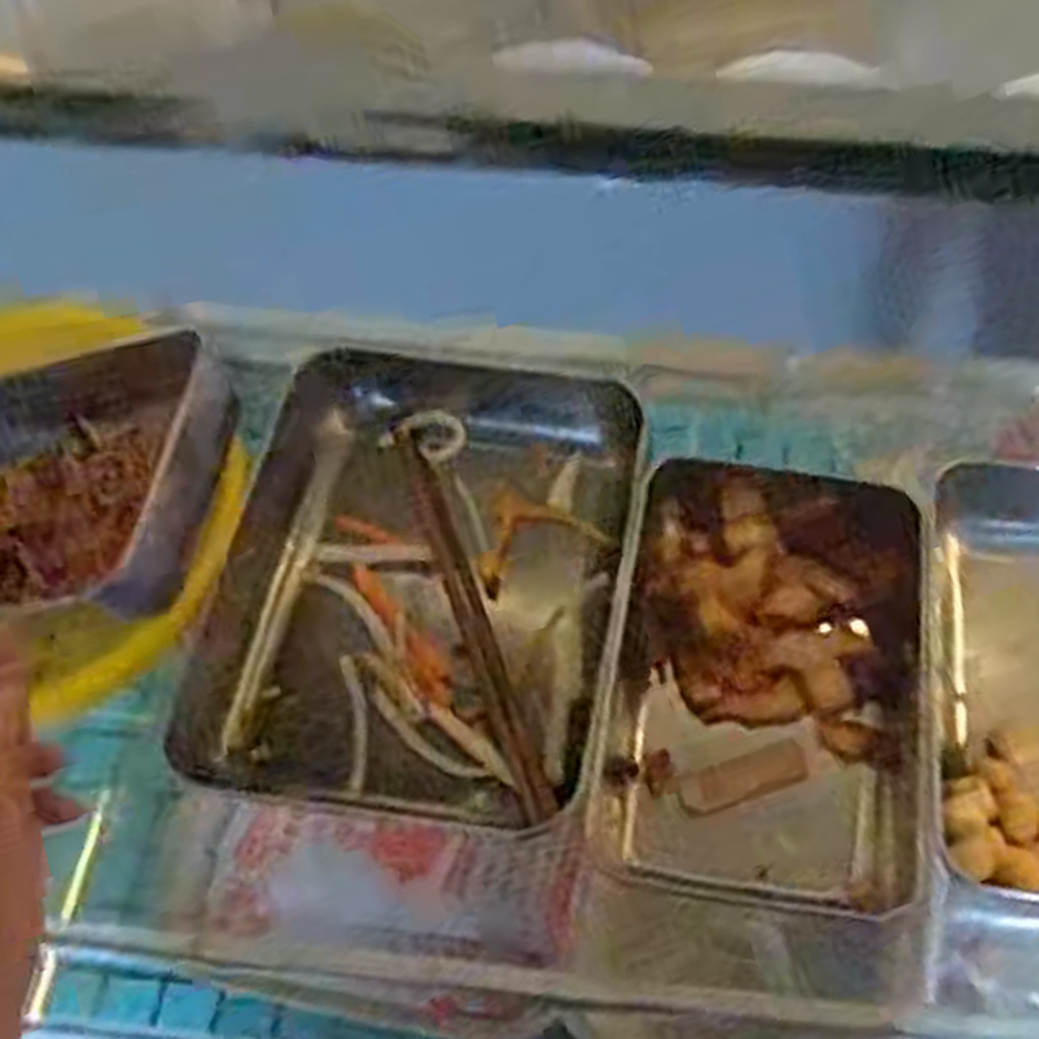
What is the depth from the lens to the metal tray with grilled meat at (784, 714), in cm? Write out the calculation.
Edges: (764, 468), (764, 897)
True size across the view ≈ 21.3 cm
Apparent size = 897 - 468 = 429 px
Focal length ≈ 1150 px
Distance from the camera = focal length × true size / apparent size = 1150 × 21.3 / 429 = 57.1 cm
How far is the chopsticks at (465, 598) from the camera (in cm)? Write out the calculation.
Edges: (404, 423), (544, 822)
True size across the view ≈ 22.1 cm
Apparent size = √((544 - 404)² + (822 - 423)²) = 423 px
Distance from the camera = focal length × true size / apparent size = 1150 × 22.1 / 423 = 60.1 cm
